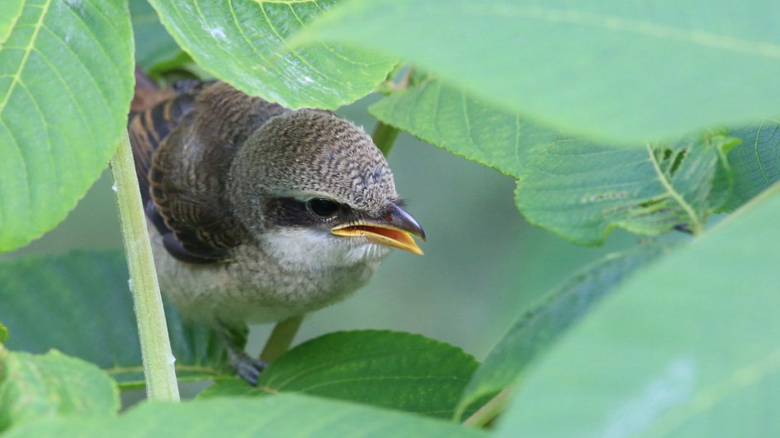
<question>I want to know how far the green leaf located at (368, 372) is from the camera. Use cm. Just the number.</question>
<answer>25.9</answer>
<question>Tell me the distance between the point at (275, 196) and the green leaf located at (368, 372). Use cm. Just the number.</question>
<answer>9.5</answer>
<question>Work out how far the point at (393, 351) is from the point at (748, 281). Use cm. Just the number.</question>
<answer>10.5</answer>
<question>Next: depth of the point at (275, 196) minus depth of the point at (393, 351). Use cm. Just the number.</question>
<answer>8.5</answer>
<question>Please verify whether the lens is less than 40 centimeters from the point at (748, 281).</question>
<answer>Yes</answer>
